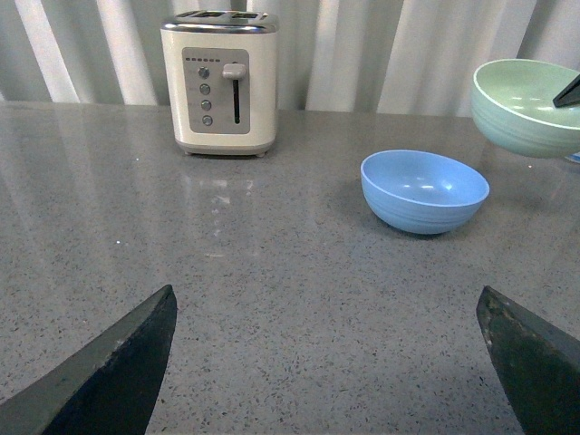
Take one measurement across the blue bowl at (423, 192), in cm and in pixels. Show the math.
Actual size ≈ 12.4 cm
Edges: (363, 192), (488, 192)
Size in pixels = 488 - 363 = 125 px
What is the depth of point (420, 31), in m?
0.686
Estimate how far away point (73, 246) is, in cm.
35.1
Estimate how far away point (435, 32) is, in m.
0.699
